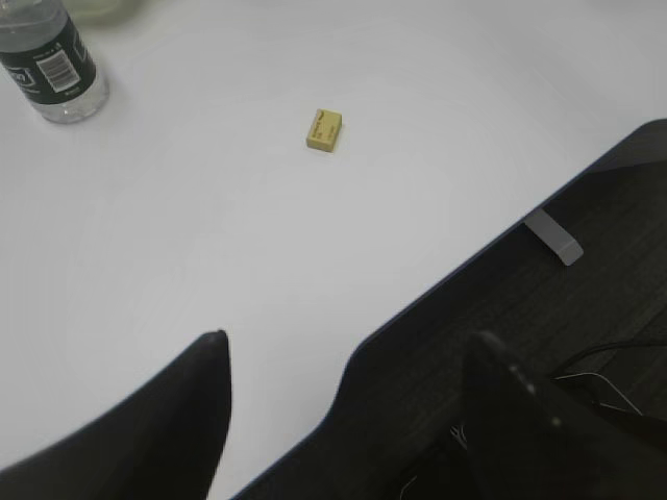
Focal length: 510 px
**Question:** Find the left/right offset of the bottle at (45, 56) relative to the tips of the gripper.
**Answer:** 19.7 cm to the left

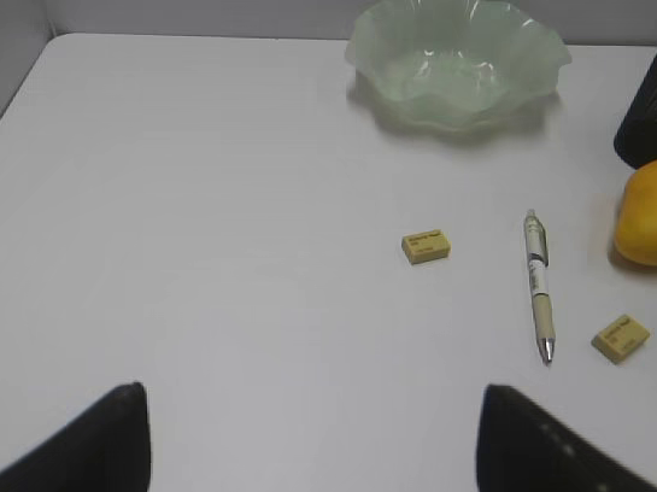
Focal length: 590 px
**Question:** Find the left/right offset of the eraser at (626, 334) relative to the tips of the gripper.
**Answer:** 21.8 cm to the right

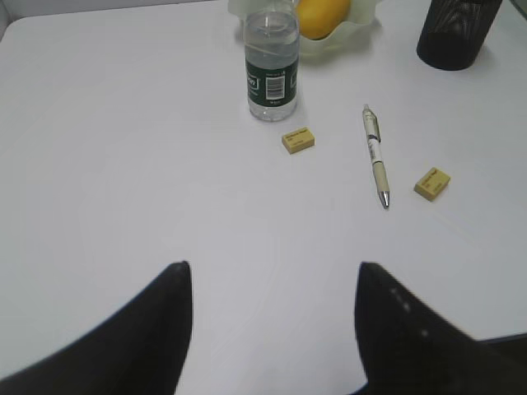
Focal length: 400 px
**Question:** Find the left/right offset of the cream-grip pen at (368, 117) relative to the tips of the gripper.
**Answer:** 11.8 cm to the right

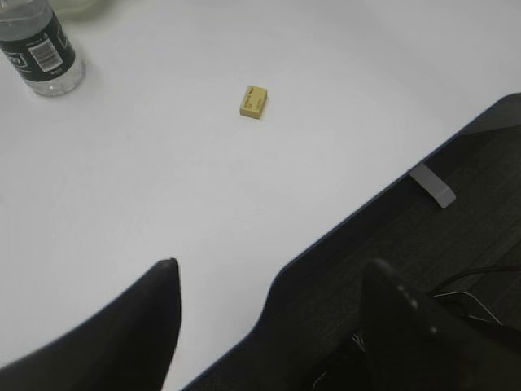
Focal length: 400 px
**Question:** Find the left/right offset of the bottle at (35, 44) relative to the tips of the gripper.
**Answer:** 19.7 cm to the left

